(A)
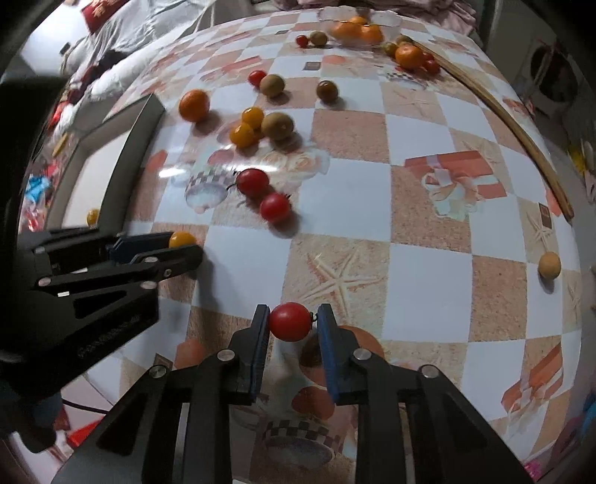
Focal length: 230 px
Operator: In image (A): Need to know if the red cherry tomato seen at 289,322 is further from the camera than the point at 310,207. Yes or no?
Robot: No.
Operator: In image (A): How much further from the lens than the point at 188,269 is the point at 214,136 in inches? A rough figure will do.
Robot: 2
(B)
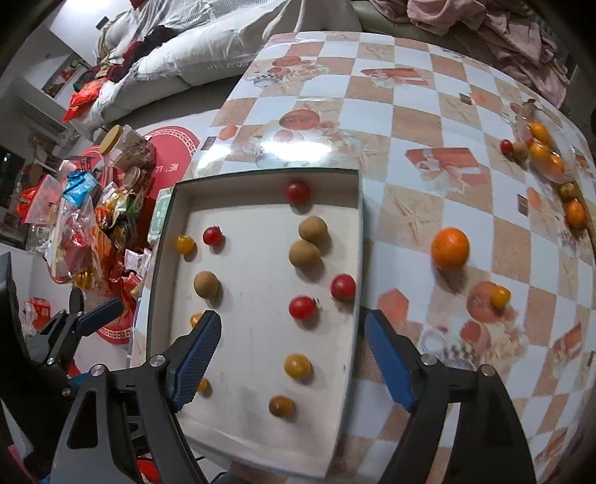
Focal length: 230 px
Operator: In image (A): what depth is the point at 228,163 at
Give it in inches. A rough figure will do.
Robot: 7
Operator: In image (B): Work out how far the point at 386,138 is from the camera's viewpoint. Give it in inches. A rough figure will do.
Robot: 9
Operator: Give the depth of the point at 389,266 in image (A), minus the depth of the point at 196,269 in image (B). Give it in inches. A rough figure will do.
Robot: -4
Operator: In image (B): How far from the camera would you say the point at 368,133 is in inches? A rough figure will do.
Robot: 9
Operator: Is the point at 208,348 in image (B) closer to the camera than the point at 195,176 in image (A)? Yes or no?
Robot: Yes.
